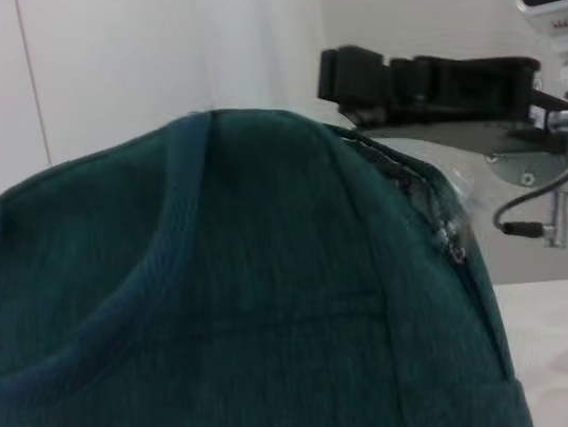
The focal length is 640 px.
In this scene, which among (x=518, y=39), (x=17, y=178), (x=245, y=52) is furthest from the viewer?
(x=518, y=39)

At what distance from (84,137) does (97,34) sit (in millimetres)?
120

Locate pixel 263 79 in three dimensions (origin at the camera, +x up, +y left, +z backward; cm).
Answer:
(23.7, 3.5, -113.6)

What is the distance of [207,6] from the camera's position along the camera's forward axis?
94.1 centimetres

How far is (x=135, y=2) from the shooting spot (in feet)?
2.48

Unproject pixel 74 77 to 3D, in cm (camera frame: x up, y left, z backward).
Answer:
(13.4, 20.7, -63.3)

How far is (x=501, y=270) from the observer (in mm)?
1597

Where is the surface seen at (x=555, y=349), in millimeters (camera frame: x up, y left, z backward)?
(-105, -210, -507)

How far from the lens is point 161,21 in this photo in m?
0.81

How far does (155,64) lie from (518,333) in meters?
0.51

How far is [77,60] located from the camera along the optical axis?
0.64 m

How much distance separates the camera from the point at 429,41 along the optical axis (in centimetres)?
156.4

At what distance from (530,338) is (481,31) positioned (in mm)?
1160

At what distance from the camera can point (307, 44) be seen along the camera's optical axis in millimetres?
1416

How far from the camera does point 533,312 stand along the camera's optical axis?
1.967 feet

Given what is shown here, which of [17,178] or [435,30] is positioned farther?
[435,30]

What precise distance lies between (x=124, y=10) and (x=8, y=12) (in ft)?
0.63

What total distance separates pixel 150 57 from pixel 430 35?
971 mm

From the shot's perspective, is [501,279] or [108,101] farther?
[501,279]

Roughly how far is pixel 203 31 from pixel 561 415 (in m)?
0.70

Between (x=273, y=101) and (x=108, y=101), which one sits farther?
(x=273, y=101)

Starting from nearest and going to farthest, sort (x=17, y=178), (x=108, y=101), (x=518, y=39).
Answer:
1. (x=17, y=178)
2. (x=108, y=101)
3. (x=518, y=39)

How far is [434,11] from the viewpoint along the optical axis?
1552 millimetres
